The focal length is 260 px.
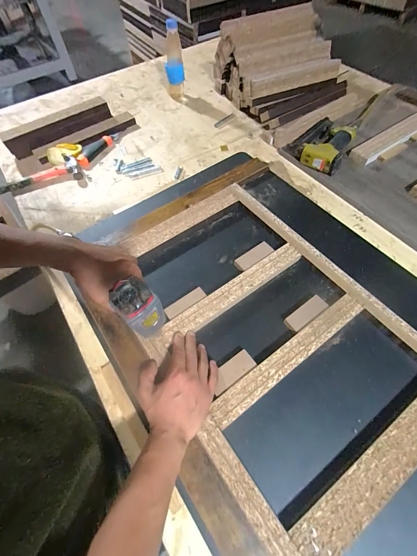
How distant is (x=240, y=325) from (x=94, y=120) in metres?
0.781

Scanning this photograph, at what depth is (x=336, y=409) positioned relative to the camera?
1.313ft

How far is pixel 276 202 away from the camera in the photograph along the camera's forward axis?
0.624 m

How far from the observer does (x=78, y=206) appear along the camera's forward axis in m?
0.657

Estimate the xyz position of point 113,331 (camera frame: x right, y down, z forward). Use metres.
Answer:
(-0.166, 0.092, 0.457)

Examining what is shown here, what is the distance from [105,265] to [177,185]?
1.330ft

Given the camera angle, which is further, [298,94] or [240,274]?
[298,94]

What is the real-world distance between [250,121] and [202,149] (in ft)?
0.664

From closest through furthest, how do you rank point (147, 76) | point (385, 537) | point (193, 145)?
1. point (385, 537)
2. point (193, 145)
3. point (147, 76)

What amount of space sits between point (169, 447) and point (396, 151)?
0.859 meters

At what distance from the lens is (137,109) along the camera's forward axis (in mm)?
897

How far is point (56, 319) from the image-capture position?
1.403 metres

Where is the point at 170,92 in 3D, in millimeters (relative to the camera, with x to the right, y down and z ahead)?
(-131, -644, 914)

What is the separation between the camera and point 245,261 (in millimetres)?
522

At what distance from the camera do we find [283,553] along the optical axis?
0.999 feet

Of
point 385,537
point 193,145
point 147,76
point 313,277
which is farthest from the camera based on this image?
point 147,76

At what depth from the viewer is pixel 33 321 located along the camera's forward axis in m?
1.371

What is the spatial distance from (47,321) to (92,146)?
1.013 metres

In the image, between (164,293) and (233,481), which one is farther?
(164,293)

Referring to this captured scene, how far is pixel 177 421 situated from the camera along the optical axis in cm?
34.1

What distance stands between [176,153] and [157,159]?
0.060 meters

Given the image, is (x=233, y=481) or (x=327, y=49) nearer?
(x=233, y=481)

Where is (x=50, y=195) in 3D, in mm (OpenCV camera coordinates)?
(-408, -213, 681)
